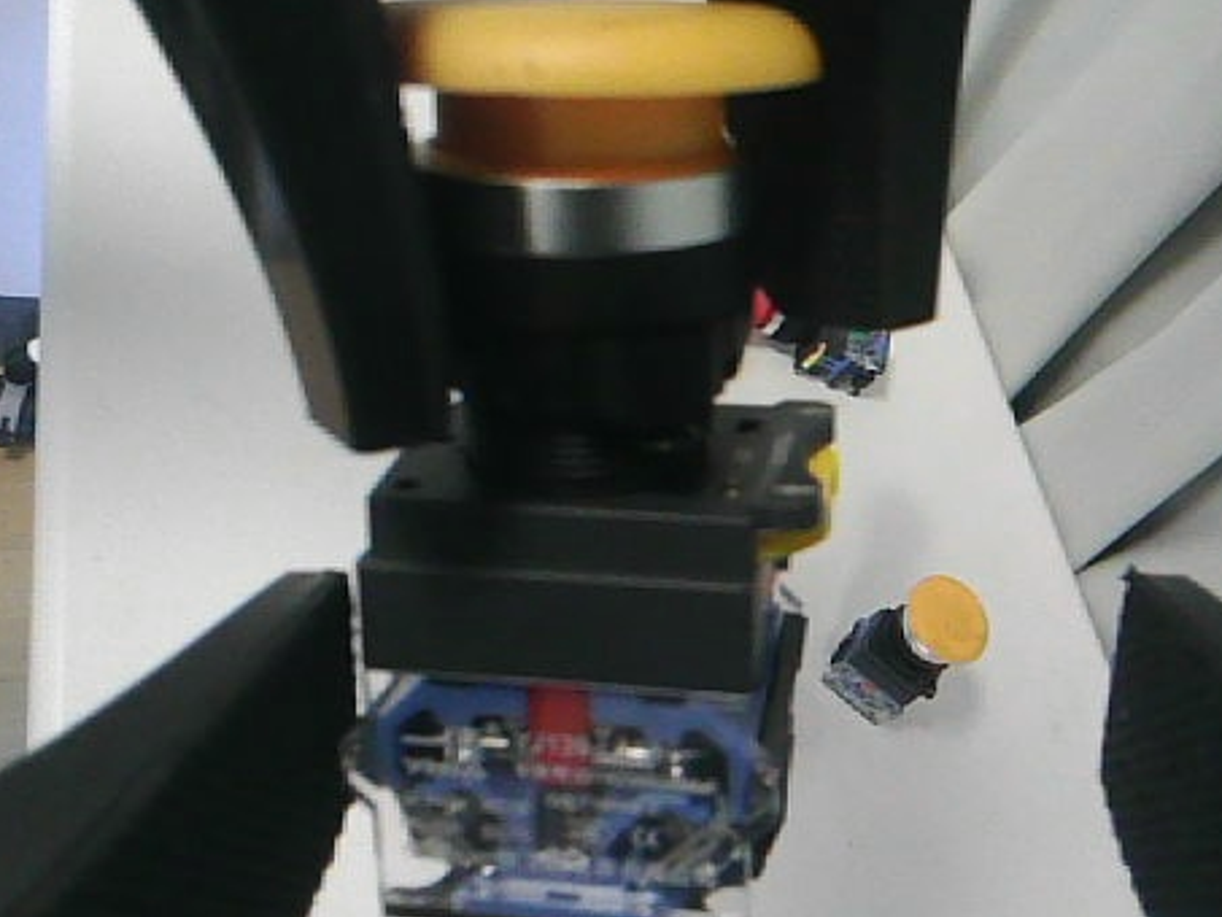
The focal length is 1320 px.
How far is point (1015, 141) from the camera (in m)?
0.778
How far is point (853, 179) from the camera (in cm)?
11.1
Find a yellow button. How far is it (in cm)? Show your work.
Pixel: (945, 610)
Endpoints: (948, 578), (948, 662)
Size in pixels = 662 - 578 = 84 px
Real size: about 3.5 cm
Distance = focal length * real size / size in pixels = 1320 * 3.5 / 84 = 55.0 cm
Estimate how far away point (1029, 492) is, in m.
0.725
